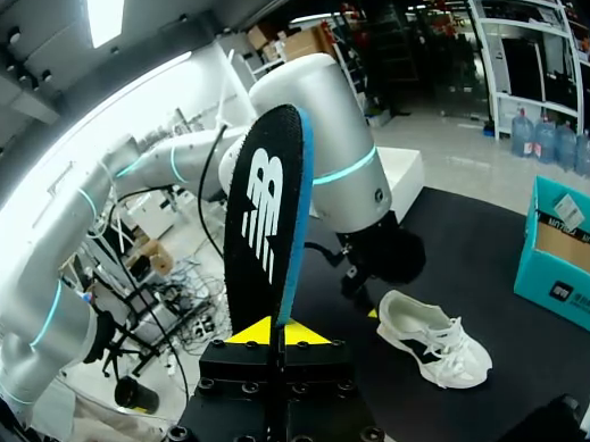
Q: Farther one, the surface at x=443, y=306 or the shoe located at x=431, y=339?
A: That would be the surface at x=443, y=306.
Q: Depth estimate for the surface at x=148, y=316, please. Answer in millimeters.
A: Estimated at 1535 mm.
Q: Checking: how far is the surface at x=331, y=319 from my camera right now? Answer in millimeters.
A: About 560 mm from the camera.
